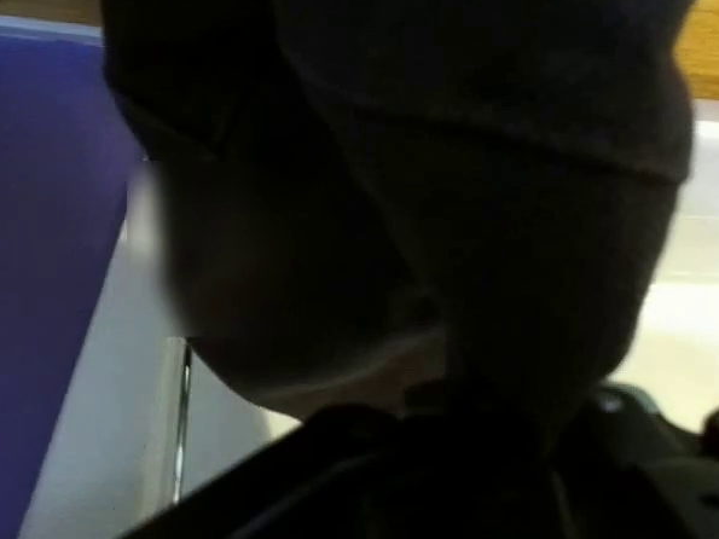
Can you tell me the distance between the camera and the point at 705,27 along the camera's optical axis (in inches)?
61.34

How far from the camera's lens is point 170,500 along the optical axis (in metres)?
0.33

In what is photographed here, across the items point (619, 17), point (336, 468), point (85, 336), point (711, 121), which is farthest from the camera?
point (711, 121)

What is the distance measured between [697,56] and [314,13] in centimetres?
163.0

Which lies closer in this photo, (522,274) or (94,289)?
(522,274)

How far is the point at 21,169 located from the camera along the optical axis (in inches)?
27.77

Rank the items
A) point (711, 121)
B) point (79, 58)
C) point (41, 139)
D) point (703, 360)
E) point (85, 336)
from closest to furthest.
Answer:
point (85, 336) < point (703, 360) < point (41, 139) < point (79, 58) < point (711, 121)

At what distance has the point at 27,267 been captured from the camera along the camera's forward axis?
0.53 metres

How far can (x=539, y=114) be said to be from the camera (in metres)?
0.09

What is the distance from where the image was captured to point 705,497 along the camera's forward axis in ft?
0.33

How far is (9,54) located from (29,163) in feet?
1.63

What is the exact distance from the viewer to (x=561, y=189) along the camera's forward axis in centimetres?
9.7

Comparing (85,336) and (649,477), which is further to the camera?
(85,336)

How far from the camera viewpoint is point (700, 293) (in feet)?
2.13

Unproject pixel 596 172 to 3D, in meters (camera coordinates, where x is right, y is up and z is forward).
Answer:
(0.025, 0.010, 0.096)

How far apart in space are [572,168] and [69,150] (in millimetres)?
742

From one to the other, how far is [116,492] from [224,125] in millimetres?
247

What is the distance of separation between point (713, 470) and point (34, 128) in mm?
809

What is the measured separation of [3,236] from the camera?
572 mm

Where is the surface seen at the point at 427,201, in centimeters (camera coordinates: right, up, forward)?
(0.8, 0.8, 10.0)

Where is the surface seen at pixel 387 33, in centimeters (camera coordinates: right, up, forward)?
(0.3, 2.5, 9.3)

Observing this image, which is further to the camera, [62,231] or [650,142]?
[62,231]

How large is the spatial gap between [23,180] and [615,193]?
653 mm
